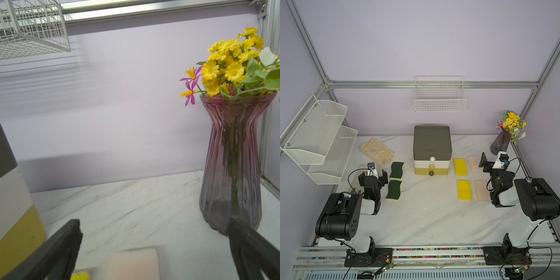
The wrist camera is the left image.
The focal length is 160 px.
Say how far the tool tip is from the flower vase at column 232, row 169. Report lengths in inches. Use a full sentence.

The gap between the jaw tips and the flower vase at column 232, row 169 is about 7.5 inches.

